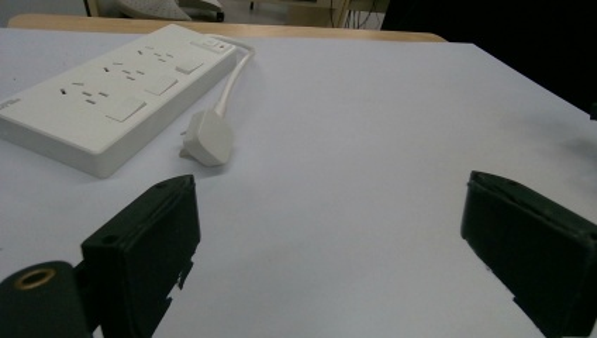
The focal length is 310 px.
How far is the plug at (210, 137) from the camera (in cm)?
24.7
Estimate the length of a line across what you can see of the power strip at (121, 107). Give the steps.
True size ≈ 21.2 cm
Opposite edges: (31, 149), (235, 55)
Apparent size = √((235 − 31)² + (149 − 55)²) = 225 px
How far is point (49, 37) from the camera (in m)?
0.324
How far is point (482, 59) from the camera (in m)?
0.616
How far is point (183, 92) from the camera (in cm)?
27.6
